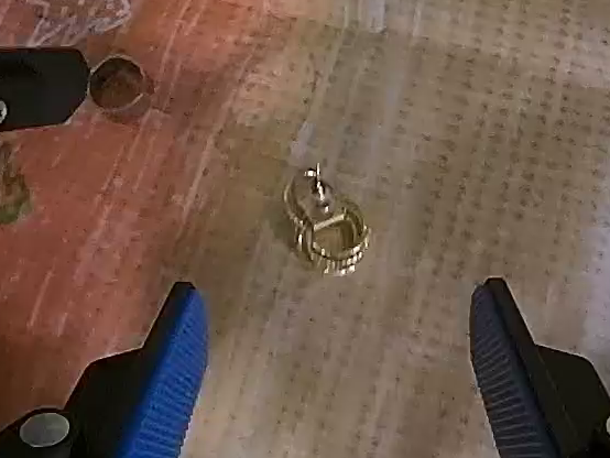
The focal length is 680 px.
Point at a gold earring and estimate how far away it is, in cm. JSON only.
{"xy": [324, 231], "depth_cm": 16.9}
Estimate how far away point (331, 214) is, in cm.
17.1
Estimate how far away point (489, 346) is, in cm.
11.0
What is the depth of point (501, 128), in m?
0.174
